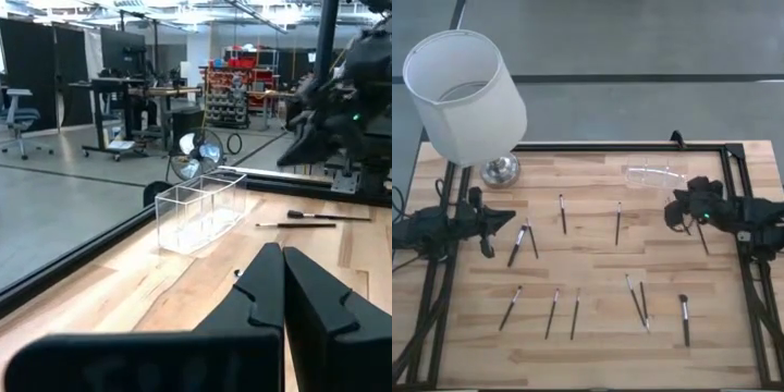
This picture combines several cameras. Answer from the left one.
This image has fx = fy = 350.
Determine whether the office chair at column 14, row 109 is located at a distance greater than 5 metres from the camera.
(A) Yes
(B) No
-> (B)
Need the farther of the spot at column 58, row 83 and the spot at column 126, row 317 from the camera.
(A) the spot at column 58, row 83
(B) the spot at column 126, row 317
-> (A)
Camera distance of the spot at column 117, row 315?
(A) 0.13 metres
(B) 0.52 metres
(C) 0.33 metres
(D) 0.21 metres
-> (C)
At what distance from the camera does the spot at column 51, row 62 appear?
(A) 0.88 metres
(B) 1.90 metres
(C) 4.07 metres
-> (C)
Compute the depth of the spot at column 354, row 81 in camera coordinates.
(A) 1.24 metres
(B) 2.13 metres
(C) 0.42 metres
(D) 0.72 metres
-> (C)
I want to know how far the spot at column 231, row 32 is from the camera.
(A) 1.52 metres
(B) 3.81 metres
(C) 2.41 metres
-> (B)
